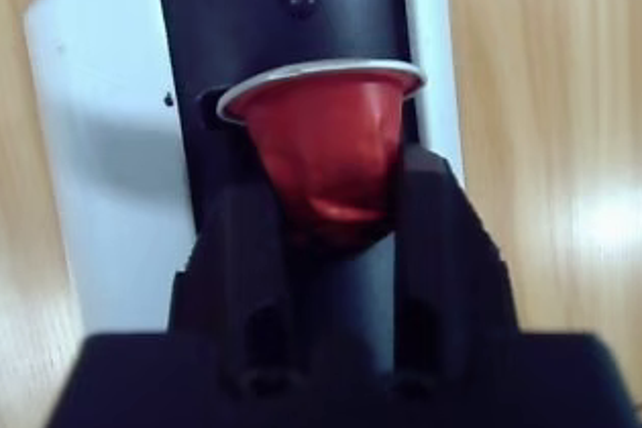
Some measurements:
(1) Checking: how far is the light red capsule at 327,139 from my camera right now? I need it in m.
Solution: The camera is 0.101 m from the light red capsule at 327,139.
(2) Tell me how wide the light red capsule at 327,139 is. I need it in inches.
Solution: That'd be about 1.3 in.
